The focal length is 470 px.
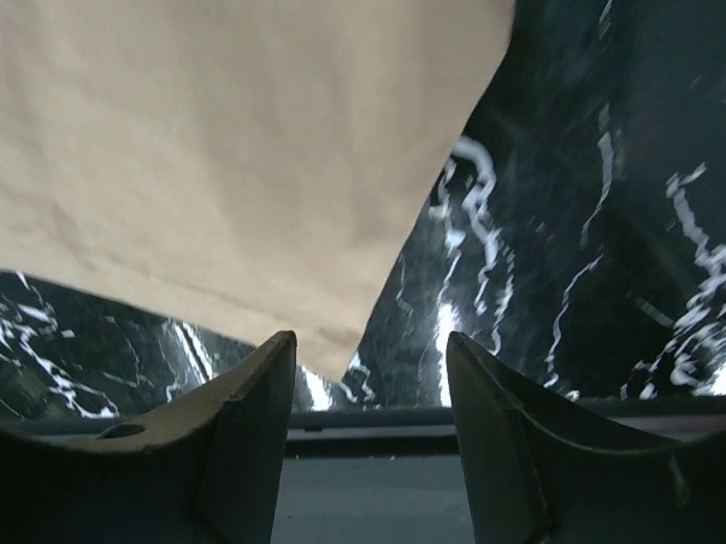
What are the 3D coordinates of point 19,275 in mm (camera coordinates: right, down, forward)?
(-153, 1, 212)

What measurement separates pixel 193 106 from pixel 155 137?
19 mm

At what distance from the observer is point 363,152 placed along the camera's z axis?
167 millimetres

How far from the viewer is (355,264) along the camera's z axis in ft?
0.640

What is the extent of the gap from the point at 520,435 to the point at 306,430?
0.673 feet

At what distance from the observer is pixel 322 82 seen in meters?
0.154

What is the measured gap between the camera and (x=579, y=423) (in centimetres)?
7.8

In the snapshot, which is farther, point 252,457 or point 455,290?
point 455,290

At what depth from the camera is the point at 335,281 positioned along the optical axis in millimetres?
201

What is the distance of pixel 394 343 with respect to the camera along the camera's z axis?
22.0cm

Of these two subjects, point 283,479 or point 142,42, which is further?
point 283,479

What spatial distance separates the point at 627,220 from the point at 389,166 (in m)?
0.093

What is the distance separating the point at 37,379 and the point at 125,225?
12.6 centimetres

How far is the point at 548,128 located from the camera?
0.517ft

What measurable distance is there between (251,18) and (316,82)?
0.086ft

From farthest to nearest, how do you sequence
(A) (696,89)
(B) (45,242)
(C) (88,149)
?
(B) (45,242) > (C) (88,149) > (A) (696,89)

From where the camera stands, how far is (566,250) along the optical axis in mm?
185

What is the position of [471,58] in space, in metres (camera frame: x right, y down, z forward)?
(0.034, -0.066, 0.146)

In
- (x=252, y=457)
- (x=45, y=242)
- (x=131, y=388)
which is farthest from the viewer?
(x=131, y=388)

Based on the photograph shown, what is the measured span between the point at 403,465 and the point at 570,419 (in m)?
0.214

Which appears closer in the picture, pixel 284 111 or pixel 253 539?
pixel 253 539

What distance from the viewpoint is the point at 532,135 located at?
159 mm

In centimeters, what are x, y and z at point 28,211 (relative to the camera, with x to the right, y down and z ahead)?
(-13.3, -2.4, 19.0)
